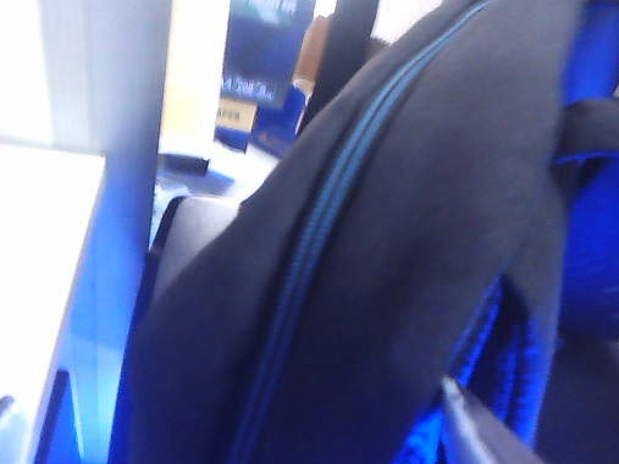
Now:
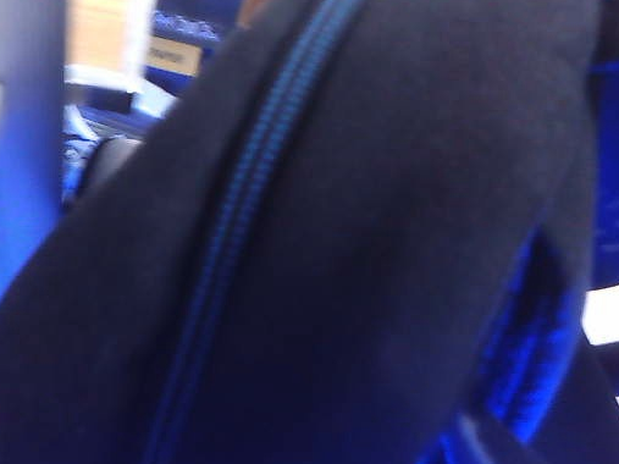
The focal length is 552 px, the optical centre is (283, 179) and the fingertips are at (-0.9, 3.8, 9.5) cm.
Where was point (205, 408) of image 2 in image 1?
[285, 400]
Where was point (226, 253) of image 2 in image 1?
[295, 295]
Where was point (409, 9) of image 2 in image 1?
[419, 125]
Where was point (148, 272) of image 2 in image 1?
[242, 307]
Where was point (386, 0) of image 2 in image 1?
[404, 119]
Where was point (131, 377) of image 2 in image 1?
[234, 377]
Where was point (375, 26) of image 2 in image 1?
[395, 140]
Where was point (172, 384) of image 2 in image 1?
[262, 382]
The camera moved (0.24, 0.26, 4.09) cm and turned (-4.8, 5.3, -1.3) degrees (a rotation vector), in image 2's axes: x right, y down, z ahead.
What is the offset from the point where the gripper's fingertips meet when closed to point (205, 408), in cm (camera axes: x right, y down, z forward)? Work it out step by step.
Match in image 1: (285, 400)
Lens distortion: small
Corrected for the turn = (285, 400) rotated by (4.8, -5.3, 1.3) degrees = (230, 348)
Disparity in y = 348 - 408 = -60 px
Pixels from centre = 348 - 179 = 169 px
Depth = (focal length · move down - pixels from centre · move ahead) / disparity = (552 · 0.26 - 169 · 4.09) / (-60) = (143.52 - 691.21) / (-60) = -547.69 / (-60) = 9.1 cm
Right of the camera = (x - centre x) · depth / focal length = (205 - 283) · 9.1 / 552 = -1.3 cm
Down from the camera = (y - centre y) · depth / focal length = (408 - 179) · 9.1 / 552 = 3.8 cm
Offset = (right, down, depth) - fingertips = (-1.3, 3.8, 9.1) - (-0.9, 3.8, 9.5) = (-0.4, 0.0, -0.4) cm
Is that point where the fingertips would close? yes
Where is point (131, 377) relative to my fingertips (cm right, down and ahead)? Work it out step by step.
Match in image 1: (234, 377)
Lens distortion: small
Corrected for the turn = (234, 377) rotated by (4.8, -5.3, 1.3) degrees = (180, 327)
Disparity in y = 327 - 377 = -50 px
Pixels from centre = 327 - 179 = 148 px
Depth = (focal length · move down - pixels from centre · move ahead) / disparity = (552 · 0.26 - 148 · 4.09) / (-50) = (143.52 - 605.32) / (-50) = -461.8 / (-50) = 9.2 cm
Right of the camera = (x - centre x) · depth / focal length = (131 - 283) · 9.2 / 552 = -2.5 cm
Down from the camera = (y - centre y) · depth / focal length = (377 - 179) · 9.2 / 552 = 3.3 cm
Offset = (right, down, depth) - fingertips = (-2.5, 3.3, 9.2) - (-0.9, 3.8, 9.5) = (-1.6, -0.5, -0.3) cm
Is that point where the fingertips would close? yes
